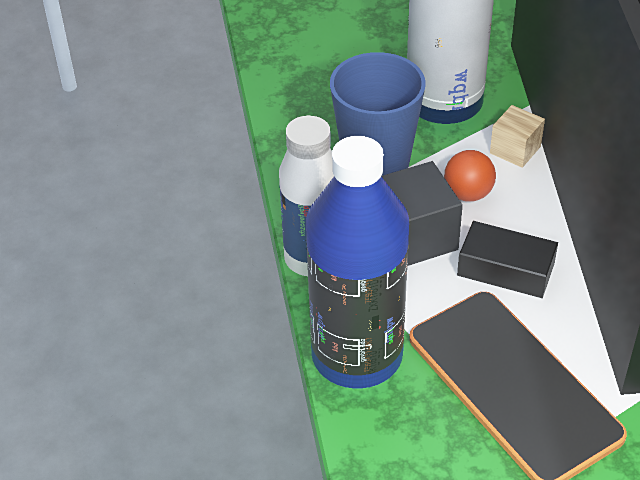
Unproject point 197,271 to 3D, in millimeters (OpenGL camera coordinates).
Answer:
(-210, -54, -2096)

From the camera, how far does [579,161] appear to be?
0.88 meters

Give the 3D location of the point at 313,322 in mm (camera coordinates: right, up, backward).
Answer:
(-4, -55, -810)

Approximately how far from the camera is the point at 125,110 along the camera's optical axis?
2.39 meters

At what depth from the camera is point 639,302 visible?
76.5cm

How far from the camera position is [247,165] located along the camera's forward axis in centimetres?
227.3

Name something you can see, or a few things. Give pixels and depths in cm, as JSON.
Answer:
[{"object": "cube", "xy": [517, 136], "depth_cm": 95.6}, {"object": "phone", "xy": [517, 388], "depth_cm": 81.8}]

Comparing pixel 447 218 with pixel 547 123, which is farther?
pixel 547 123

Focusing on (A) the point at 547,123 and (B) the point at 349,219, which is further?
(A) the point at 547,123

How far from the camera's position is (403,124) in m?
0.90

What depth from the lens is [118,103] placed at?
7.877 ft

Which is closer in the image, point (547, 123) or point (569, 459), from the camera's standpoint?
point (569, 459)

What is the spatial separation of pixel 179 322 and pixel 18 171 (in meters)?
0.49

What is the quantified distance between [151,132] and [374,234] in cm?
166.0

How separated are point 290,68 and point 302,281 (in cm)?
24.7

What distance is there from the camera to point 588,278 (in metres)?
0.88

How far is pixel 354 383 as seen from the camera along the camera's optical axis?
0.83 meters

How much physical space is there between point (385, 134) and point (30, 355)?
122.4 centimetres
